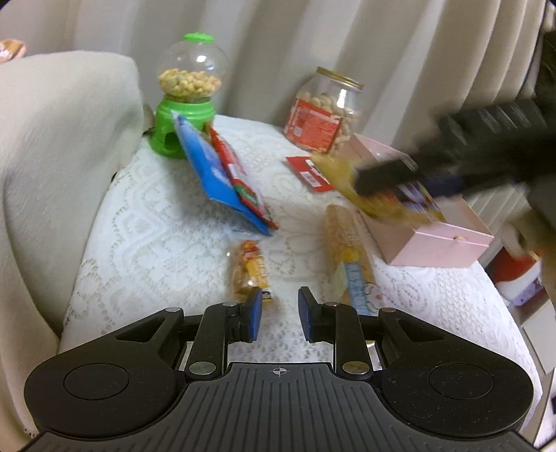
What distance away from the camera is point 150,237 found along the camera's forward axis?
19.0 centimetres

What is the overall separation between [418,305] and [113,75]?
0.35 meters

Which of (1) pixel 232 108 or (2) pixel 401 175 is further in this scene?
(1) pixel 232 108

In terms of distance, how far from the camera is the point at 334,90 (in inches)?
14.70

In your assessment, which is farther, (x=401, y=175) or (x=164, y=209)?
(x=164, y=209)

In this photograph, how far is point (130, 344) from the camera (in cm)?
6.4

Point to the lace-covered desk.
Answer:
(156, 243)

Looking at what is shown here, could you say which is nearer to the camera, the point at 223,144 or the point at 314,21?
the point at 223,144

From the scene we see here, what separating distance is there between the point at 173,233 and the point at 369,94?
0.46 meters

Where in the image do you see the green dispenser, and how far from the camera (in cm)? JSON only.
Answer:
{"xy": [184, 101], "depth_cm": 25.5}

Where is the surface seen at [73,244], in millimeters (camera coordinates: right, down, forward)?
(-138, 10, 136)

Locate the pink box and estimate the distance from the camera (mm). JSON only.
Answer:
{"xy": [448, 240], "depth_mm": 254}

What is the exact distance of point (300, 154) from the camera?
392mm

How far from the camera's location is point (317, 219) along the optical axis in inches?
11.04

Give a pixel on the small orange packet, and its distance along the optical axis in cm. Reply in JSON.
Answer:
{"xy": [248, 269], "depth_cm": 17.9}

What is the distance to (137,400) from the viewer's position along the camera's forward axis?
44 millimetres

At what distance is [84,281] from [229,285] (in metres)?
0.11

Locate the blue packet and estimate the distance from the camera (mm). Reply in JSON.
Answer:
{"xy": [212, 174], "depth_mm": 189}

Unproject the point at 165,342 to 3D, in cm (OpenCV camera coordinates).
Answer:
(-3.5, 3.5, 7.0)

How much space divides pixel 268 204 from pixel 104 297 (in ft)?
0.59

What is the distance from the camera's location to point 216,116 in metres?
0.41

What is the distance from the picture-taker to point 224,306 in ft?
0.32

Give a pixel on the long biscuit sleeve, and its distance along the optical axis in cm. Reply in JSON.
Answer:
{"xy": [348, 254], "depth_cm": 20.5}
